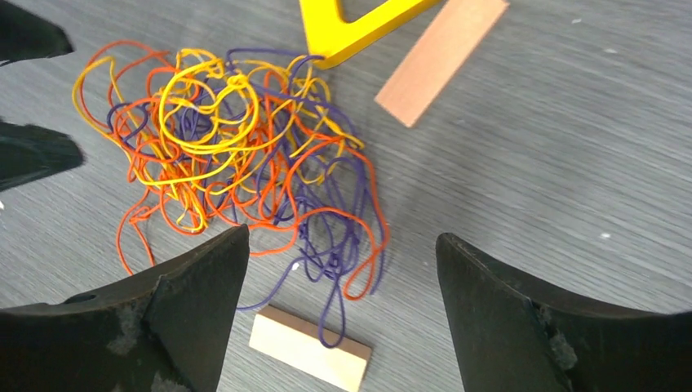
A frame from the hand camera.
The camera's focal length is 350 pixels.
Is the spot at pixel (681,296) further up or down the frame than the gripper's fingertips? down
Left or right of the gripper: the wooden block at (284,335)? left
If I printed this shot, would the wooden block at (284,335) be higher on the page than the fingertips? no
